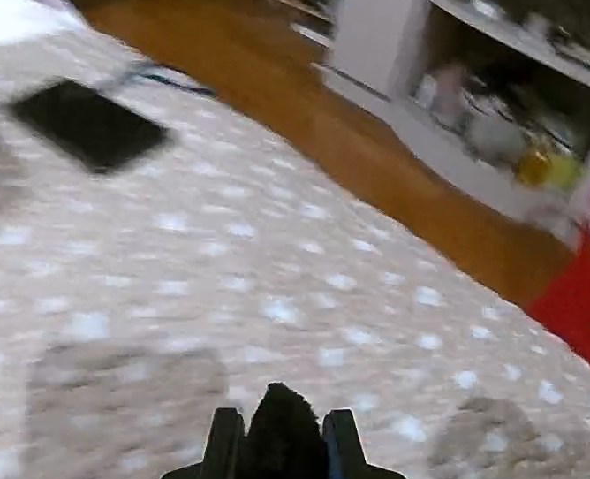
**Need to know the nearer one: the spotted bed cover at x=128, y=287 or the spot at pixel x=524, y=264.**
The spotted bed cover at x=128, y=287.

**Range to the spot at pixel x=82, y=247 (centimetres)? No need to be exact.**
Looks like 31 centimetres.

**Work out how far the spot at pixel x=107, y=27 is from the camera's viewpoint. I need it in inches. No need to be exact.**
That's 83 inches.

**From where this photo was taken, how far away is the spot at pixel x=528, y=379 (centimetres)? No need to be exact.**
Approximately 30 centimetres.

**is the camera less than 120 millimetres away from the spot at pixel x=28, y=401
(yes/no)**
no

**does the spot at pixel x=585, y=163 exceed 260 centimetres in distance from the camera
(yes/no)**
no

